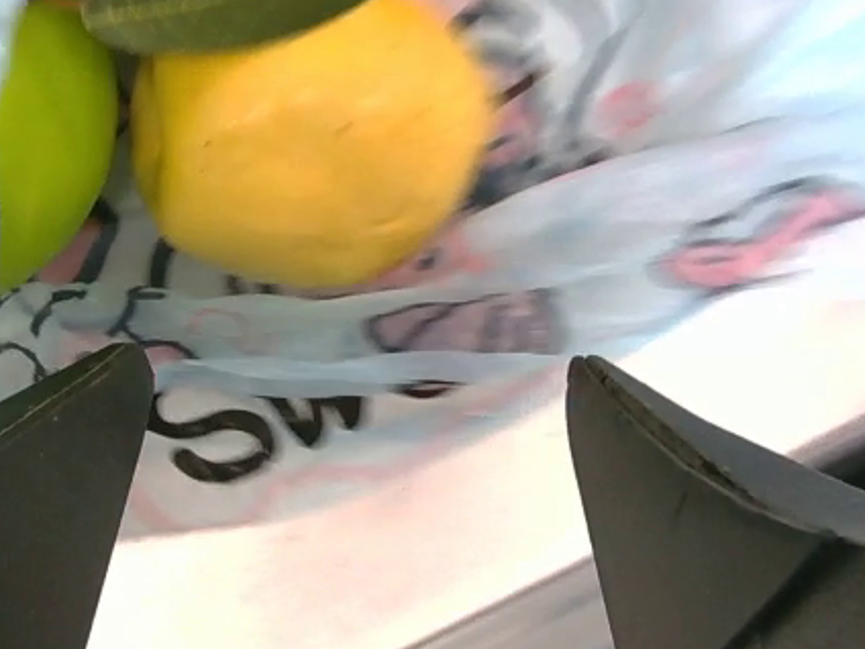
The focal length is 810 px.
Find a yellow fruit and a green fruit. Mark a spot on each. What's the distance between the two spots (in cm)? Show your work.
Yellow fruit: pixel (315, 145), depth ≈ 16.0 cm
Green fruit: pixel (52, 135), depth ≈ 14.6 cm
Difference across the image ≈ 4.7 cm
Depth difference = 16.0 − 14.6 = 1.4 cm
Distance = √(difference across the image² + depth difference²) = √(4.7² + 1.4²) = 4.9 cm
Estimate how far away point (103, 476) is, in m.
0.128
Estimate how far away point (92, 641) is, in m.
0.238
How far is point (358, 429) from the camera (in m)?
0.196
